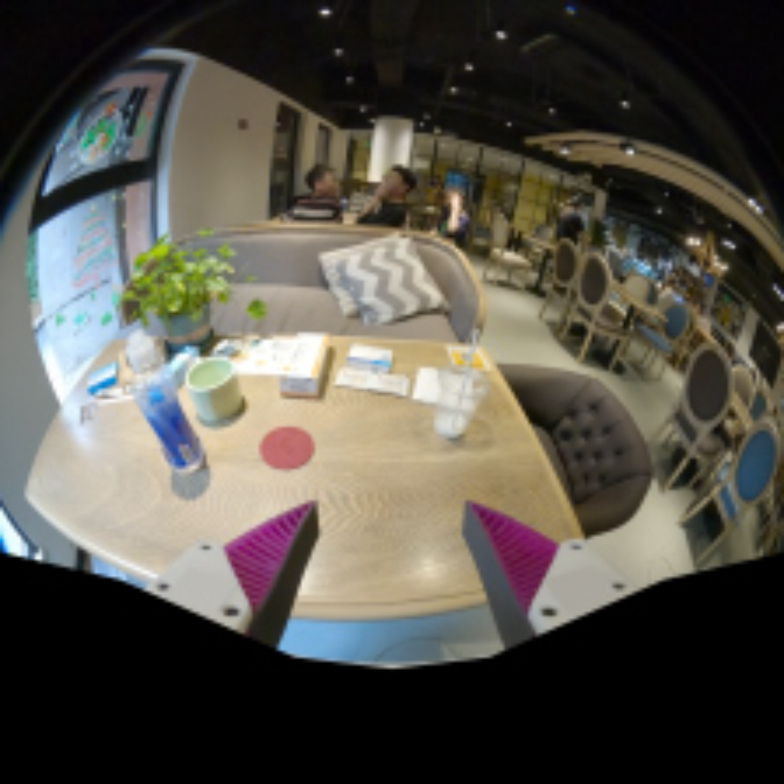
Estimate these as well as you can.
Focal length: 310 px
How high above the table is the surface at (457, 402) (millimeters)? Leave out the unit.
76

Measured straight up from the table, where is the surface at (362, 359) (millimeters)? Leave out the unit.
17

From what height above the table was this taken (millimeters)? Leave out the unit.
389

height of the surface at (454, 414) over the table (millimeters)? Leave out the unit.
50

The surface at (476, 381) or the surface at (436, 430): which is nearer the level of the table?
surface at (436, 430)

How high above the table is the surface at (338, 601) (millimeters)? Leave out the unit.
0

